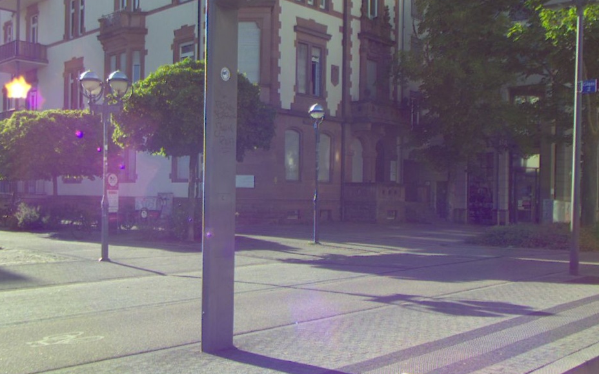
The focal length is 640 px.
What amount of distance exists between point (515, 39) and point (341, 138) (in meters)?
11.5

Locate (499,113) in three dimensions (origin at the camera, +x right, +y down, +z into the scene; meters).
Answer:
(8.16, -2.94, 29.34)

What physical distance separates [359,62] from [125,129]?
672 inches

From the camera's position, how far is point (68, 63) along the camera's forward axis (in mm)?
34323

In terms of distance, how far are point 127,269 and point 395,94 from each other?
83.4 ft

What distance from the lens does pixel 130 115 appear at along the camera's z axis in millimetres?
17315

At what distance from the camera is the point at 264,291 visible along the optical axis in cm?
876

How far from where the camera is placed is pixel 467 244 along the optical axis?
19.4 m

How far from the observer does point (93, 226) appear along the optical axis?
23732 millimetres

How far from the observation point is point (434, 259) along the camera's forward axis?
45.8 ft

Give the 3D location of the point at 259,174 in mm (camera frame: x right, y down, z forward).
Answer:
(-1734, -506, 27459)

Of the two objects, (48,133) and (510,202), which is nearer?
(48,133)

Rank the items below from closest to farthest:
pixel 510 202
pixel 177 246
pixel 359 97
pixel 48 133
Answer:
pixel 177 246, pixel 48 133, pixel 359 97, pixel 510 202

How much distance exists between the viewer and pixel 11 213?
23.4m

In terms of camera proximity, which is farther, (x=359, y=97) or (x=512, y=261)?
(x=359, y=97)

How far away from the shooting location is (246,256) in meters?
14.7

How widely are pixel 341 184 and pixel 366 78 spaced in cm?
518

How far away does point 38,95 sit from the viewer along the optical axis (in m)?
36.3

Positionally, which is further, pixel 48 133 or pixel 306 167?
pixel 306 167

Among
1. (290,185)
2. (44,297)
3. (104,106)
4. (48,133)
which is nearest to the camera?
(44,297)

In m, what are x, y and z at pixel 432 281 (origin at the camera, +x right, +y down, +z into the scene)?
(1.92, 1.36, 10.13)

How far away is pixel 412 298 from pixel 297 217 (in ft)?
67.1

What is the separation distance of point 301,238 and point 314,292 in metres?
10.6
